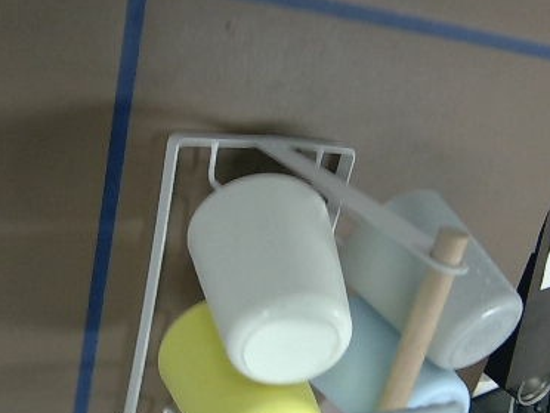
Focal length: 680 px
What depth does the camera see the surface at x=77, y=338 at?
I'd estimate 44.7 cm.
If I'm looking through this camera, how far away is the surface at x=93, y=361?
Maybe 46.2 cm.
Please identify which of the surface at x=215, y=36 and the surface at x=111, y=342 is nearest the camera.
The surface at x=215, y=36 is in front.
